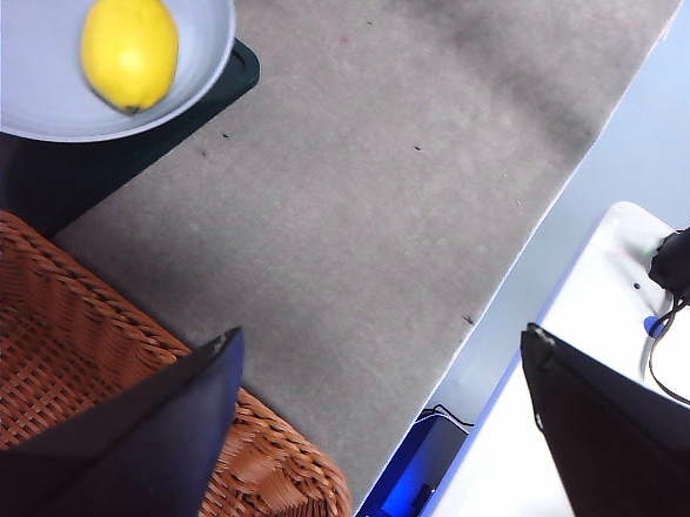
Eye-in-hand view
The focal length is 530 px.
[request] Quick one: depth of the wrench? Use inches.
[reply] I don't see any wrench in this image.
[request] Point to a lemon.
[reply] (129, 31)
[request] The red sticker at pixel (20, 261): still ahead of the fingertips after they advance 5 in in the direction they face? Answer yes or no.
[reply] I can't tell, because I don't see any red sticker.
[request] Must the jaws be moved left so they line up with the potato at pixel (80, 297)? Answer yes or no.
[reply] I can't find the potato in this picture.
